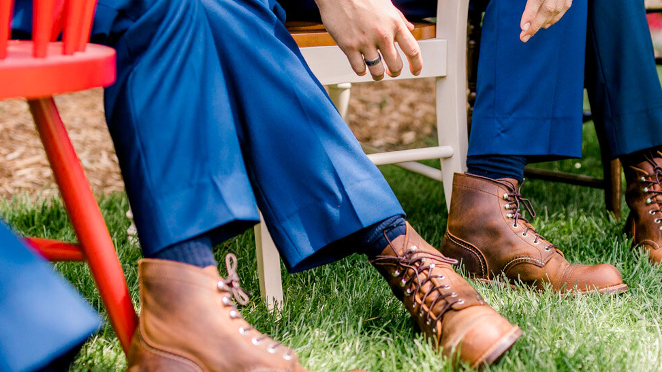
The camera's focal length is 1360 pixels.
point 488,343 camera distance: 6.0 ft
the red chair leg located at 85,218 camera distance: 5.5 ft
the navy suit trousers located at 147,85 camera distance: 5.6 ft
point 158,338 camera distance: 5.5 ft
point 386,56 camera distance: 6.3 ft
point 184,28 camera distance: 5.7 ft
